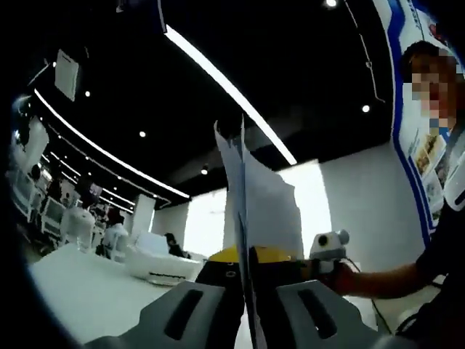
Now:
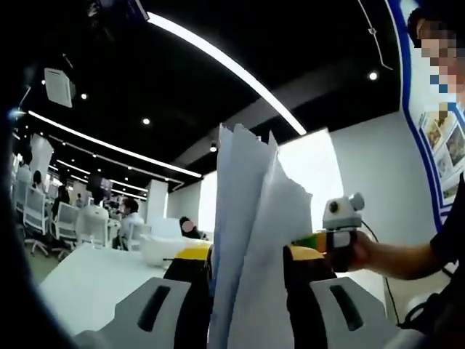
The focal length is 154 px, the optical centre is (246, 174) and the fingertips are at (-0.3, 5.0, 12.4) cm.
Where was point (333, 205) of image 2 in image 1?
[322, 238]
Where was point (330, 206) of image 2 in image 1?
[319, 240]
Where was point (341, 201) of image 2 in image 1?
[330, 235]
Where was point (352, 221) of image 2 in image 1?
[338, 253]
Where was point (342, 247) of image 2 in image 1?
[327, 273]
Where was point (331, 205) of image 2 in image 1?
[320, 238]
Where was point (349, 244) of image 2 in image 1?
[333, 271]
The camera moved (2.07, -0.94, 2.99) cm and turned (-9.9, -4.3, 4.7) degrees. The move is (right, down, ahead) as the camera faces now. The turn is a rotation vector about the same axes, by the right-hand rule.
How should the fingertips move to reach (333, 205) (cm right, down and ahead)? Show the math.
In image 1: (322, 238)
Lens distortion: too large to triangulate
Depth ≈ 26.6 cm
Right of the camera ≈ 17.2 cm
Down from the camera ≈ 6.0 cm
From the fingertips = (right, down, depth) − fingertips = (17.2, 6.0, 26.6) − (-0.3, 5.0, 12.4) = (17.5, 1.0, 14.2) cm
Would closing now pinch that exact spot? no
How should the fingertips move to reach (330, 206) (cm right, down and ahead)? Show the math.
In image 1: (319, 240)
Lens distortion: too large to triangulate
Depth ≈ 27.0 cm
Right of the camera ≈ 16.8 cm
Down from the camera ≈ 6.4 cm
From the fingertips = (right, down, depth) − fingertips = (16.8, 6.4, 27.0) − (-0.3, 5.0, 12.4) = (17.1, 1.4, 14.6) cm
Would closing now pinch that exact spot? no
